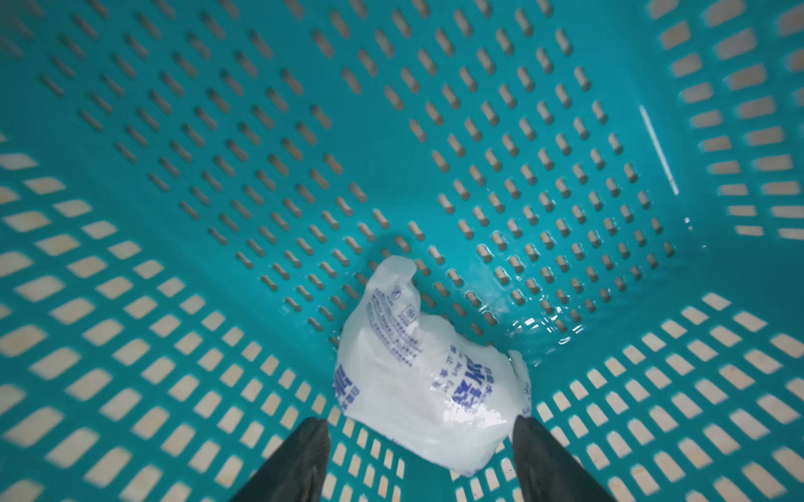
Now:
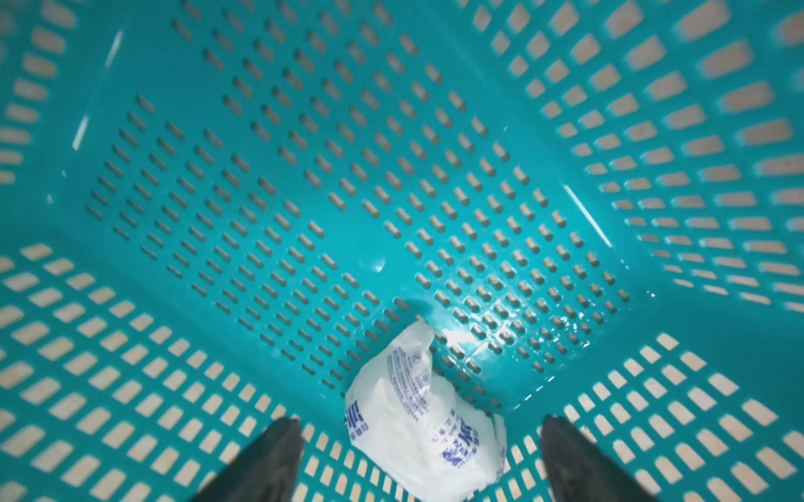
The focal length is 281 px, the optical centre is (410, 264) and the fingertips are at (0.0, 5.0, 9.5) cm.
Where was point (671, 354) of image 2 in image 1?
[722, 314]
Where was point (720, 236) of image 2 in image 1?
out of view
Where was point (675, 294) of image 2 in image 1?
[731, 244]
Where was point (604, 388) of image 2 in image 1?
[637, 352]
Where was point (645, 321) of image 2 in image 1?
[691, 278]
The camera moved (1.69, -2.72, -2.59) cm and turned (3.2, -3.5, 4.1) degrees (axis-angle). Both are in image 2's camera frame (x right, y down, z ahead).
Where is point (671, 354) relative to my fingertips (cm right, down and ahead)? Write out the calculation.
Match in image 1: (722, 314)
Lens distortion: small
Without the rotation = (722, 314) rotated by (-3.2, 3.5, -4.1) degrees = (770, 310)
Disparity in x = 770 − 671 = 99 px
Pixels from centre = 770 − 410 = 360 px
Depth = (focal length × move right − pixels from centre × move ahead) ÷ disparity = (281 × 1.69 − 360 × (-2.59)) ÷ 99 = (474.89 − (-932.4)) ÷ 99 = 1407.29 ÷ 99 = 14.2 cm
Right of the camera ≈ 13.2 cm
Down from the camera ≈ 4.2 cm
Offset = (right, down, depth) − fingertips = (13.2, 4.2, 14.2) − (0.0, 5.0, 9.5) = (13.2, -0.8, 4.7) cm
Would the fingertips close on that exact spot? no
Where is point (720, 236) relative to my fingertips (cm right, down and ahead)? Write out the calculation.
Match in image 1: out of view, so can't triangulate
Estimated depth ≈ 11.2 cm
Right of the camera = (x − centre x) × depth ÷ focal length = (720 − 410) × 11.2 ÷ 281 = 12.4 cm
Down from the camera = (y − centre y) × depth ÷ focal length = (236 − 264) × 11.2 ÷ 281 = -1.1 cm
Offset = (right, down, depth) − fingertips = (12.4, -1.1, 11.2) − (0.0, 5.0, 9.5) = (12.4, -6.1, 1.7) cm
Would the fingertips close on that exact spot? no
